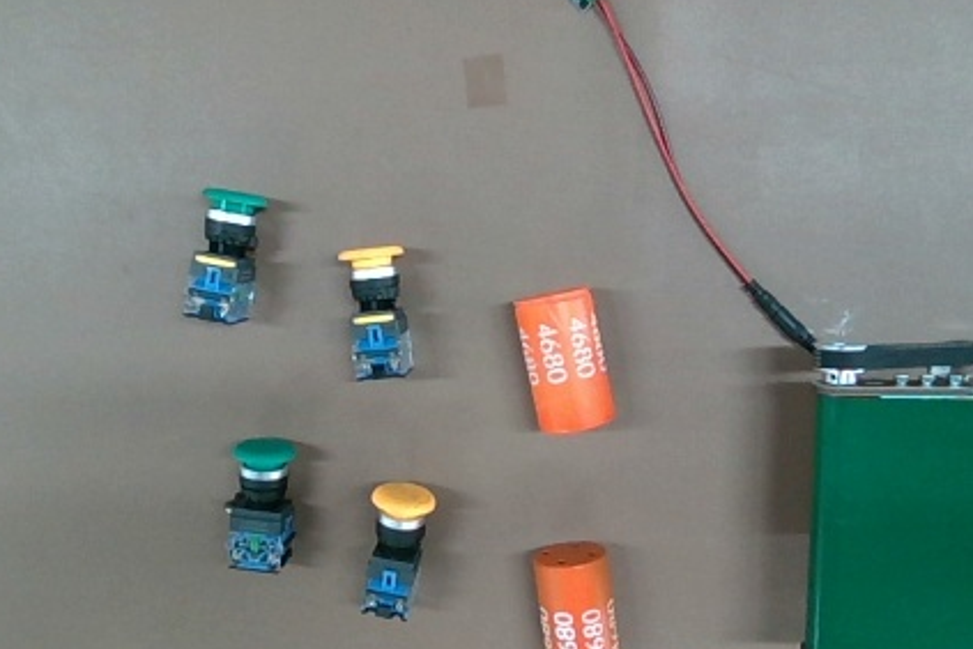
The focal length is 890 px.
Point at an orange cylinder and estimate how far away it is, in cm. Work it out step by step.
Position in the image: (573, 578)
Opposite edges: (540, 621), (615, 611)
Span in the image = √((615 − 540)² + (621 − 611)²) = 76 px
Real span ≈ 4.5 cm
Distance = focal length × real span / span in the image = 890 × 4.5 / 76 = 52.7 cm
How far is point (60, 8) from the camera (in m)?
0.539
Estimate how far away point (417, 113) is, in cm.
53.7
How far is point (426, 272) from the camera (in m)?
0.550
